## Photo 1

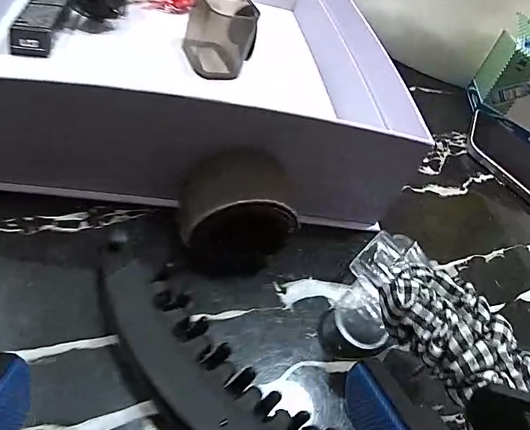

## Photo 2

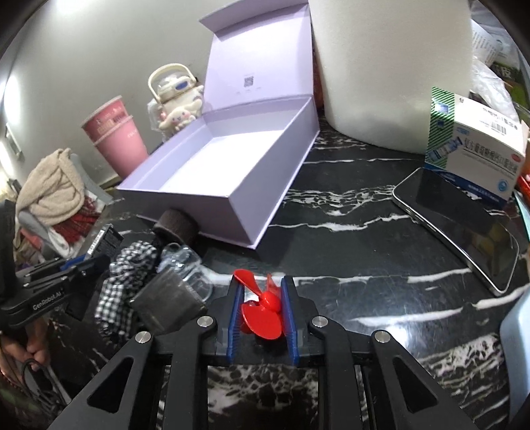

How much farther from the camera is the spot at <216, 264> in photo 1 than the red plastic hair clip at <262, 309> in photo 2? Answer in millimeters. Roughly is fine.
85mm
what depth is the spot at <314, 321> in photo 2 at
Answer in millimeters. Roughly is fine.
~75mm
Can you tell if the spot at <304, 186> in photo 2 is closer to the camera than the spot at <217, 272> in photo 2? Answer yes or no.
No
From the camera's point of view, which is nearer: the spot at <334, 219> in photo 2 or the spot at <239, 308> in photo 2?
The spot at <239, 308> in photo 2
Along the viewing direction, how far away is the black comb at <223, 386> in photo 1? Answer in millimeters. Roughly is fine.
~138mm
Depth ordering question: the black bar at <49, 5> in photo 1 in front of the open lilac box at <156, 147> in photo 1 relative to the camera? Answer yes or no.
No
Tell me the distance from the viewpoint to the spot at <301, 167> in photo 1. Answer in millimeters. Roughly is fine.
~185mm
